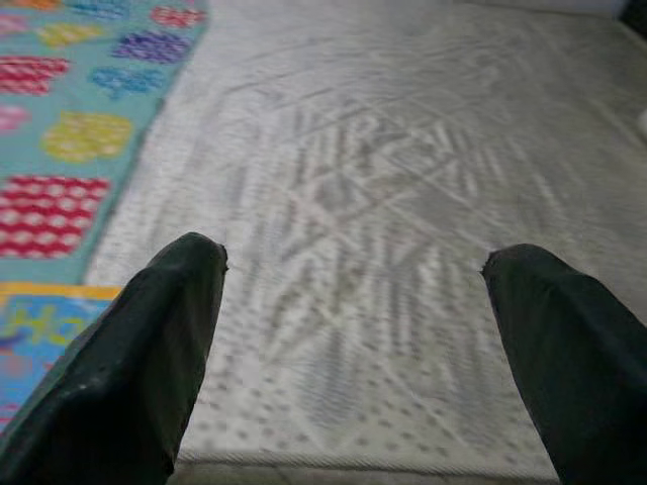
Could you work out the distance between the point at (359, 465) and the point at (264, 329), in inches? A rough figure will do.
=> 6 in
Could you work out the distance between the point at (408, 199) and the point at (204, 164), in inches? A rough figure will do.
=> 12 in
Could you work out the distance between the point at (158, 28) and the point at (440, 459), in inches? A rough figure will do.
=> 38 in
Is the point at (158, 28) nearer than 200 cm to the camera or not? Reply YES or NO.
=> YES
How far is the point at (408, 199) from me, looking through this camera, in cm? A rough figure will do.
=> 61 cm
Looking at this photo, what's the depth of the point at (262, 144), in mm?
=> 663 mm
